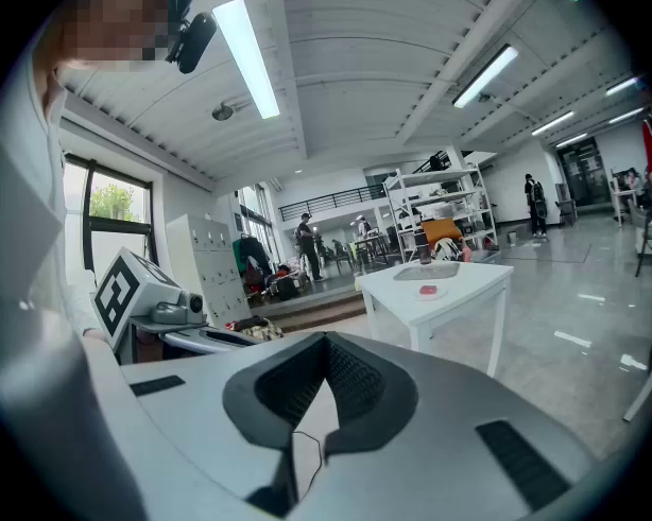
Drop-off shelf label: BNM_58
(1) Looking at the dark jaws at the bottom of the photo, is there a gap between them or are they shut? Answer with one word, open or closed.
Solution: Open
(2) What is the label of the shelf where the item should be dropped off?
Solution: The item should go to the shelf labelled BNM_58.
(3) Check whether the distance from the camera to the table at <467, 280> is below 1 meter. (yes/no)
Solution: yes
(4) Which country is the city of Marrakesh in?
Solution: Marrakesh is in Morocco.
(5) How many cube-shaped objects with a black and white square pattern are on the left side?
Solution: Just one
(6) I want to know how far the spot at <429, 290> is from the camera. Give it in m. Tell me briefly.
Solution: Roughly 0.57 meters from the viewpoint.
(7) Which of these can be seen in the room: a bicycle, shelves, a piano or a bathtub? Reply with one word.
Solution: Shelves
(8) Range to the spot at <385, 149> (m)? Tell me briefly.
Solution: It's about 2.66 meters away.
